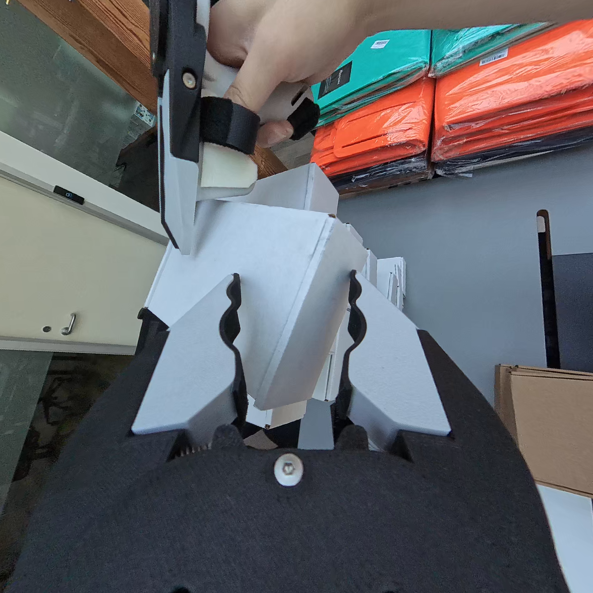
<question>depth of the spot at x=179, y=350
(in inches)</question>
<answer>about 3.3 inches</answer>
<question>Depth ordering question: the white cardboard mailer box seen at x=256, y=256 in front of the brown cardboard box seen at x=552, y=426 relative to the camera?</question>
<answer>yes</answer>
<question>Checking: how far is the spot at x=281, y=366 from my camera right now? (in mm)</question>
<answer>about 125 millimeters</answer>
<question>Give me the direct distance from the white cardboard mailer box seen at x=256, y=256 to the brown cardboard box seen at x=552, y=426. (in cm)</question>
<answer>about 49.8 centimeters</answer>
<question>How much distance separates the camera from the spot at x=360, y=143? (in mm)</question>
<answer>about 691 millimeters</answer>
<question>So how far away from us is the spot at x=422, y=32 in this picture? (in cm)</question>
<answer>about 62.8 centimeters</answer>
